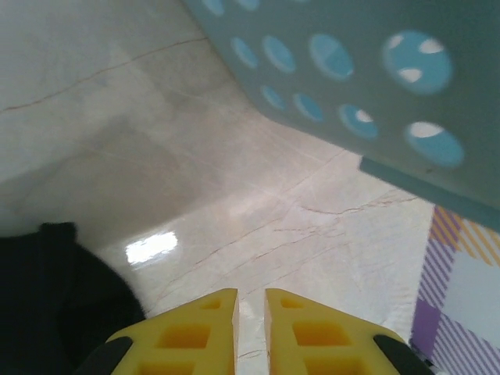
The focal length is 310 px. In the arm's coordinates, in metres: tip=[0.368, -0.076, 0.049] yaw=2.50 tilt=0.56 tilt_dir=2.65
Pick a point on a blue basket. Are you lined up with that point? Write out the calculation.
Blue basket: pixel (375, 70)
Where the gripper would land: (203, 250)
Gap right in the image ≈ 0.003 m
Gap up in the image ≈ 0.066 m
Image right, in the arm's axes = (cos(yaw), sin(yaw)) = (cos(2.50), sin(2.50)) = (-0.801, 0.598)
Image up, in the arm's axes = (-sin(yaw), cos(yaw)) = (-0.598, -0.801)
Move = gap right * image right + gap up * image up = 0.003 * (-0.801, 0.598) + 0.066 * (-0.598, -0.801) = (-0.042, -0.051) m
New position = tip + move = (0.368, -0.076) + (-0.042, -0.051) = (0.326, -0.127) m
Length of the move = sqrt((-0.042)^2 + (-0.051)^2) = 0.066 m
Lined up (within 0.02 m)? 0.066 >= 0.02, so no
